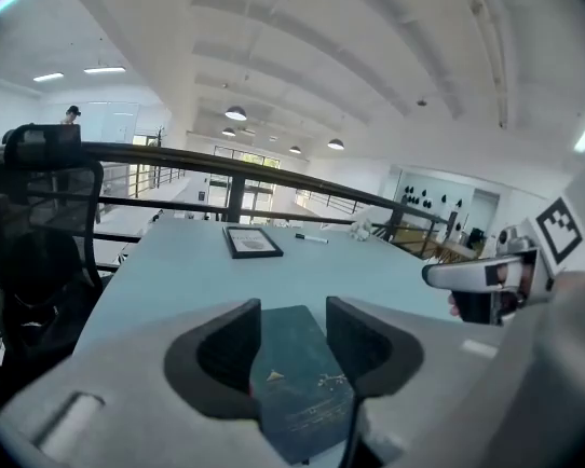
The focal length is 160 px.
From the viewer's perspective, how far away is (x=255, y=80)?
320.4cm

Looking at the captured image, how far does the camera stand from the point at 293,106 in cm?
425.9

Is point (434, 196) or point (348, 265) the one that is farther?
point (434, 196)

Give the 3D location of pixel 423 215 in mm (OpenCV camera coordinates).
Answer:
(1555, -198, 1609)

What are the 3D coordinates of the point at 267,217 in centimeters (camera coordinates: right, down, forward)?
(-13.0, -8.5, 82.2)

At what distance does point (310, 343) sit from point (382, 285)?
1.091 feet

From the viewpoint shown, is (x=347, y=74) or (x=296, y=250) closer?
(x=296, y=250)

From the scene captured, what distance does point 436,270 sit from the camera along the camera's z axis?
0.136 m

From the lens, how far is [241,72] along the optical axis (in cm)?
289.7

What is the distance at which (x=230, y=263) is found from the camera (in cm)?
38.9

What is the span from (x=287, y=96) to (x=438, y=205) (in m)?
5.864

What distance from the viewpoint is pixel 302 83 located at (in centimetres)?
323.4

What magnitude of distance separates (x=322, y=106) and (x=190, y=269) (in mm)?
5562

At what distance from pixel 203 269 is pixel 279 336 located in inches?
8.87

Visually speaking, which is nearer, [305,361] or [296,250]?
[305,361]

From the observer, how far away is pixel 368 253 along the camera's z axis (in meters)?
0.676

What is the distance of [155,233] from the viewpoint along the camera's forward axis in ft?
1.328
